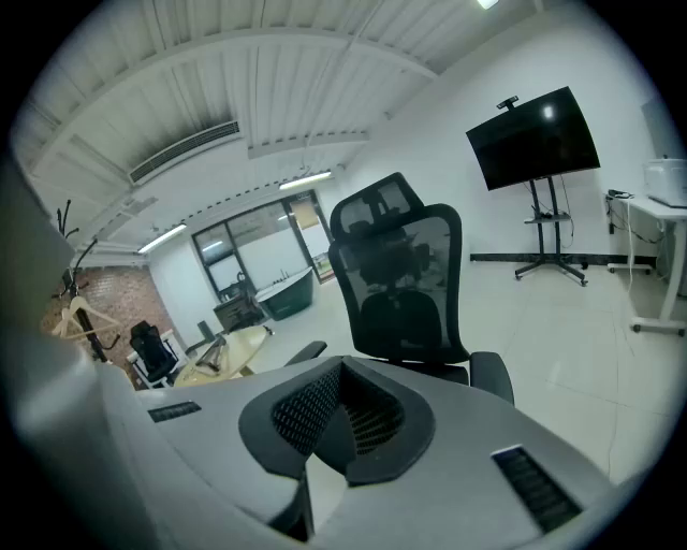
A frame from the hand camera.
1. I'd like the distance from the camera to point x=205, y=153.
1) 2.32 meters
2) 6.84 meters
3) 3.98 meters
1
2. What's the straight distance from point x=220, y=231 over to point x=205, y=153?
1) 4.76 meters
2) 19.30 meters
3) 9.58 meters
1
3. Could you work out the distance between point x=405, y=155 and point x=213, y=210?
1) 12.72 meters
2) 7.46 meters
2
